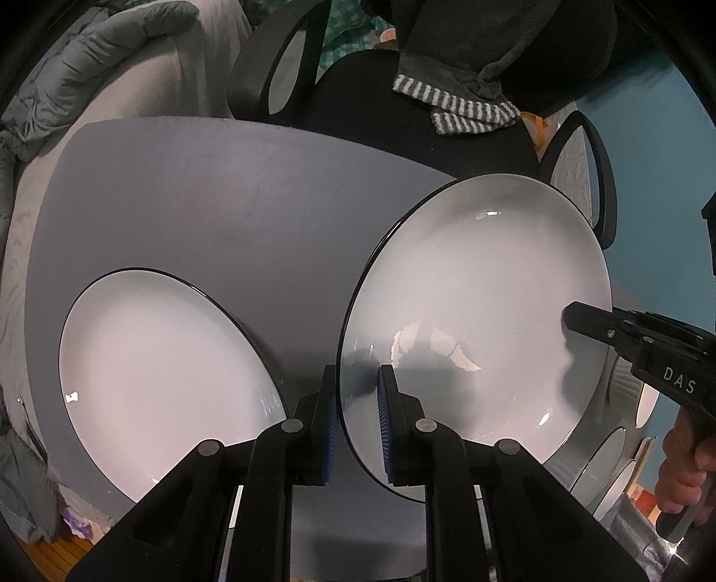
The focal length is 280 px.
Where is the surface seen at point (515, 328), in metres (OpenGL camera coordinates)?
(0.094, -0.016, -0.143)

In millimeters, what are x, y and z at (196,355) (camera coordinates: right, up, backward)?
(-93, -31, -138)

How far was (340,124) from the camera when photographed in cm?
36.5

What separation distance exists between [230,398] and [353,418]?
79mm

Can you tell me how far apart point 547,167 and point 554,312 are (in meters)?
0.48

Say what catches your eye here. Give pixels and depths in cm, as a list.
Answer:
- grey table (224, 201): 14.6 cm

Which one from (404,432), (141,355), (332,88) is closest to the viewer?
(404,432)

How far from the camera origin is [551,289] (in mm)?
138

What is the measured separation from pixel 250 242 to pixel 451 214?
0.11 metres

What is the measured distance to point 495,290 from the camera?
137 mm

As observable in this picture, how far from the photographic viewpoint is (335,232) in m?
0.16

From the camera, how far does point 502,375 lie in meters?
0.15

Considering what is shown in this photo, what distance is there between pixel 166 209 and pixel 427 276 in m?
0.16

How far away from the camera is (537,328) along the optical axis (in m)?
0.14

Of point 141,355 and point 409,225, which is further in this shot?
point 141,355

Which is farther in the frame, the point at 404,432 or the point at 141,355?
the point at 141,355

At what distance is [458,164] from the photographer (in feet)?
1.33

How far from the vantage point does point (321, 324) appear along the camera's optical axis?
0.16 metres
